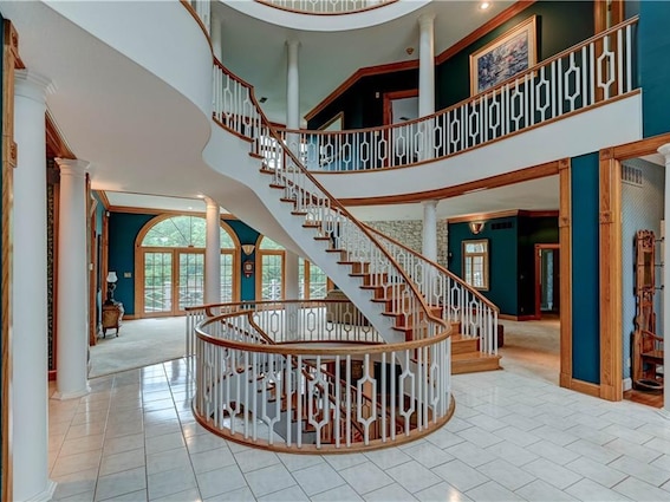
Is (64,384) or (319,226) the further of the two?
(319,226)

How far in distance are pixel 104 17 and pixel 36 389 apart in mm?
2250

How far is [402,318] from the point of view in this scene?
4.88 metres

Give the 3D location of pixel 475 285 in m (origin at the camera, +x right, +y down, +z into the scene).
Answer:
(4.05, 0.99, 10.99)

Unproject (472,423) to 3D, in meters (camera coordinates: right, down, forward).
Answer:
(1.27, 1.60, 3.52)

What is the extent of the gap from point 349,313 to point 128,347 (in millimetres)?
4210

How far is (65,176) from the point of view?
423 centimetres

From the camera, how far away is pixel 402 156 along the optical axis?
7.30 metres

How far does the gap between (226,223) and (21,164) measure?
9354 mm

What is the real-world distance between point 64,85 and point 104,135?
1.06m

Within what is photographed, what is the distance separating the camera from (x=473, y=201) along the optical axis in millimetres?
7592

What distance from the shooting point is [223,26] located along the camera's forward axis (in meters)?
7.00

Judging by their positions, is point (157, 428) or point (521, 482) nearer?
point (521, 482)

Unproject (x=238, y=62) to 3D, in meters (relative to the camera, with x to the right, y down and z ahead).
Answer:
(-2.10, -4.08, 8.10)

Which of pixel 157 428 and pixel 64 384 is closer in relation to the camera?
pixel 157 428

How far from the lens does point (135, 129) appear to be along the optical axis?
3408 mm

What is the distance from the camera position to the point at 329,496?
2.40 m

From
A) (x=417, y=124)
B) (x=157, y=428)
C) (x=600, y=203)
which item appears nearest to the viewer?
(x=157, y=428)

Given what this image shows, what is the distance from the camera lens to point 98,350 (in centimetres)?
652

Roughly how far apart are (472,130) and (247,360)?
525 cm

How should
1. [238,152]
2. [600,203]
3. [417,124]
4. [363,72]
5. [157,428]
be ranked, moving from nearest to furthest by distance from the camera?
[157,428]
[600,203]
[238,152]
[417,124]
[363,72]

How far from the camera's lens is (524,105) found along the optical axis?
19.6 ft

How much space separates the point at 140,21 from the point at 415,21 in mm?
6083
